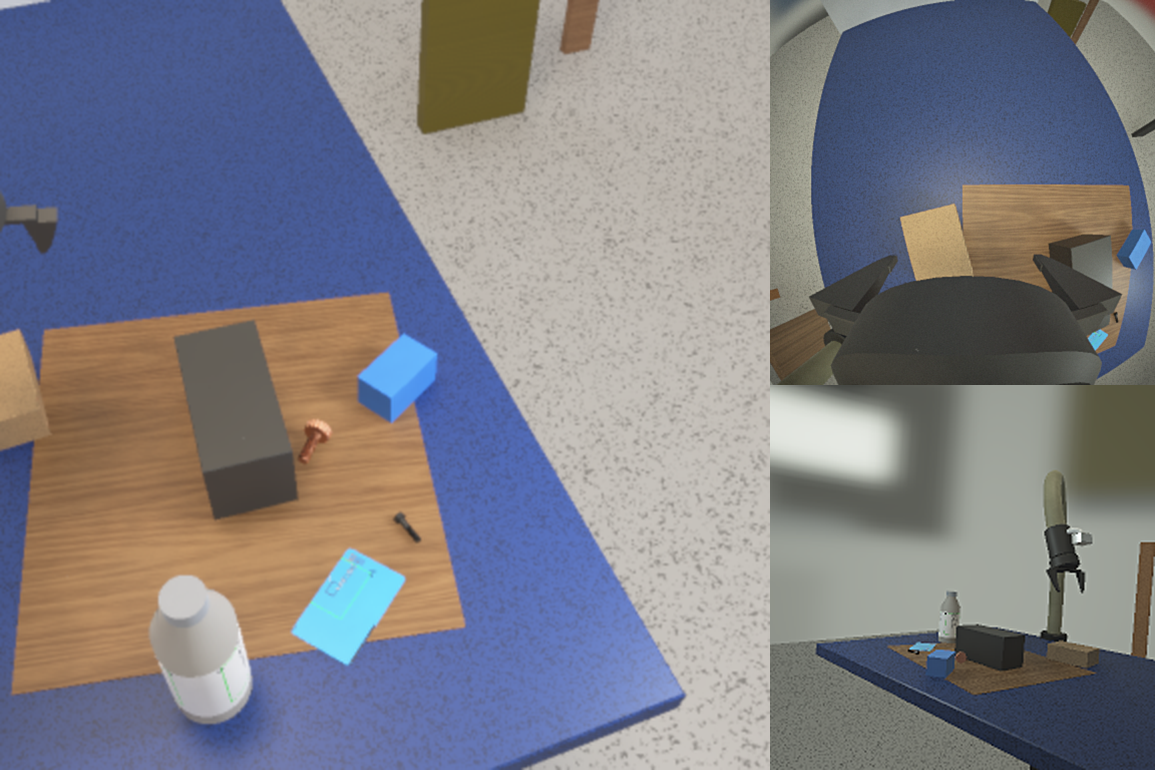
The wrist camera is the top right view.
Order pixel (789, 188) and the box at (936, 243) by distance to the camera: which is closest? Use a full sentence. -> Of the two, pixel (789, 188) and the box at (936, 243), the one nearest the camera is the box at (936, 243).
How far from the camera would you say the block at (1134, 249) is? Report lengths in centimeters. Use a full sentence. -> The distance from the camera to the block at (1134, 249) is 22.8 centimetres.
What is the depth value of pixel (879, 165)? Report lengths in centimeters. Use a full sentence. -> Seen from the camera, pixel (879, 165) lies at a depth of 30.2 centimetres.
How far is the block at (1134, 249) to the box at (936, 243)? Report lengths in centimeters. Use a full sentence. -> Taking depth into account, the block at (1134, 249) and the box at (936, 243) are 34.3 centimetres apart.
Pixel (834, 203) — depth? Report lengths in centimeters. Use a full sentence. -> The z-distance from the camera to pixel (834, 203) is 29.4 centimetres.
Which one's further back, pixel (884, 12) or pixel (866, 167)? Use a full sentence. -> Of pixel (884, 12) and pixel (866, 167), the one with the larger depth is pixel (884, 12).
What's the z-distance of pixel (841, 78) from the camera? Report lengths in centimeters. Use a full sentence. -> Pixel (841, 78) sits 34.6 centimetres from the camera.
